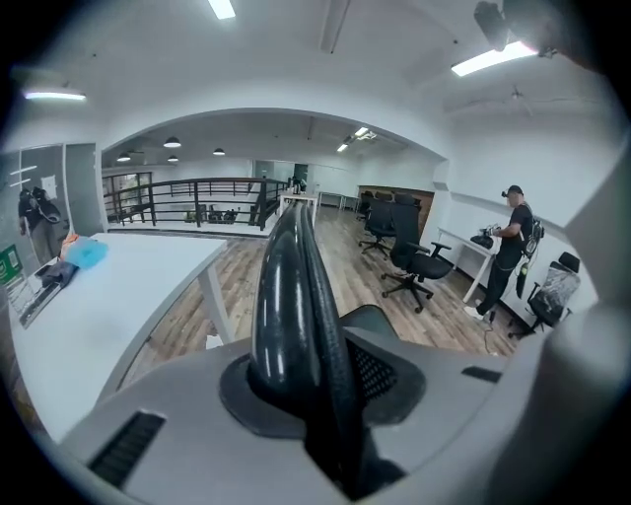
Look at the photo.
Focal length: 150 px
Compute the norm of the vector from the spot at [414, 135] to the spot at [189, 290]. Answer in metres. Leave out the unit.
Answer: 4.20
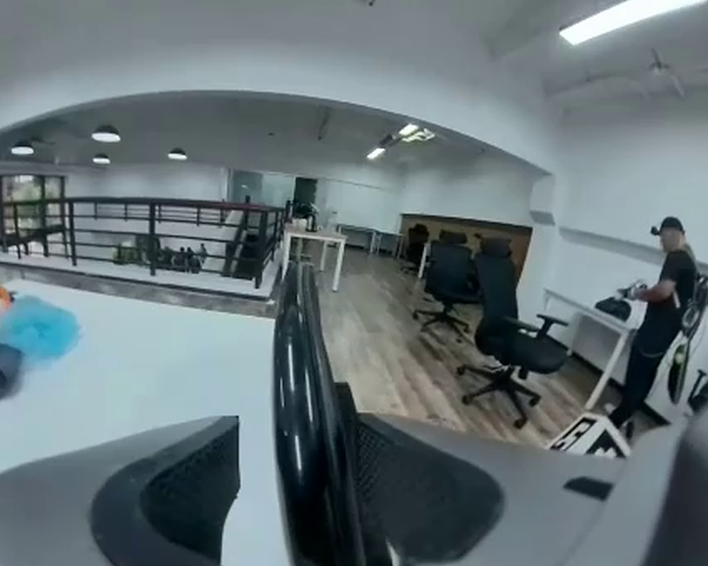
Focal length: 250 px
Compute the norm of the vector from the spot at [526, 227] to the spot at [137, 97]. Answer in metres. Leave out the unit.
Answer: 5.72
